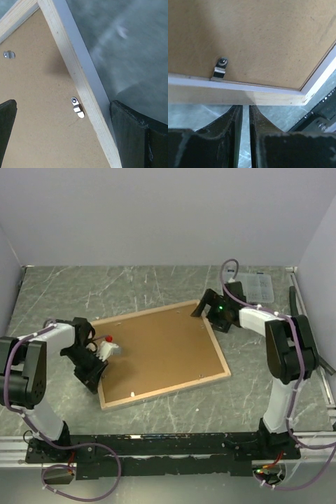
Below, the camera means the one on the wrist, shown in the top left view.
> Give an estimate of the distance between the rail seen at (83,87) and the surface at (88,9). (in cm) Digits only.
6.8
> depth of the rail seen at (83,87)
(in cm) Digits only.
14.7
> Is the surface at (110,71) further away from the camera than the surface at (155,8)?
Yes.
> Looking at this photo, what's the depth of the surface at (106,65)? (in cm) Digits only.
14.7
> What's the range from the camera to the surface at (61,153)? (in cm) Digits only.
19.9
